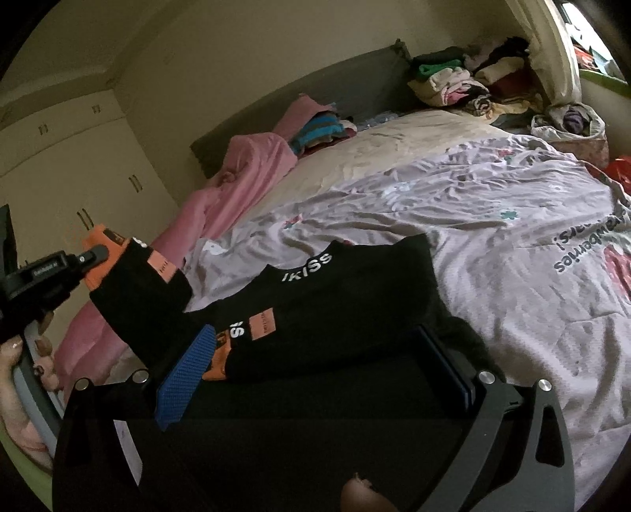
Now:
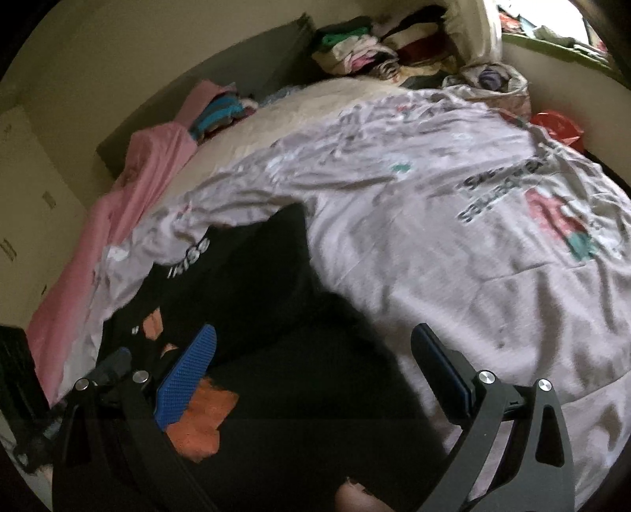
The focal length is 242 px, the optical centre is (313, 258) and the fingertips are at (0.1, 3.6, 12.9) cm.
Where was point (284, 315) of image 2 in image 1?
[407, 332]
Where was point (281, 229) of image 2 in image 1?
[407, 255]
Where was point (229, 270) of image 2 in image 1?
[355, 285]
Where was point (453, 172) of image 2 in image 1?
[552, 224]
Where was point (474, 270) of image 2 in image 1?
[564, 313]
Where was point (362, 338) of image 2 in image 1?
[480, 359]
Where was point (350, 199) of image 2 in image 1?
[467, 238]
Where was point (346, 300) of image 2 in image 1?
[466, 326]
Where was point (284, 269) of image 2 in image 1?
[414, 292]
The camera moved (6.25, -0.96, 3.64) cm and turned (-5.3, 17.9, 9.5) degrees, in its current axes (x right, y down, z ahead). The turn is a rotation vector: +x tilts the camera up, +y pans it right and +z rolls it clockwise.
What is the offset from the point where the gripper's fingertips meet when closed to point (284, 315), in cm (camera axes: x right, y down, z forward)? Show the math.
Match in image 1: (407, 332)
Lens distortion: too large to triangulate
Depth ~ 21.4 cm
Right of the camera ~ -2.6 cm
Down from the camera ~ 5.2 cm
From the fingertips = (right, down, depth) - fingertips = (-2.6, 5.2, 21.4) - (0.1, 3.6, 12.9) = (-2.7, 1.6, 8.5) cm
If I closed now, would that point be between the fingertips? no
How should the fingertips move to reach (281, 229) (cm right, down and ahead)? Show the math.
Match in image 1: (407, 255)
Lens distortion: too large to triangulate
Depth ~ 28.9 cm
Right of the camera ~ -3.9 cm
Down from the camera ~ -3.6 cm
From the fingertips = (right, down, depth) - fingertips = (-3.9, -3.6, 28.9) - (0.1, 3.6, 12.9) = (-4.0, -7.2, 16.0) cm
If I closed now, would that point be between the fingertips? no
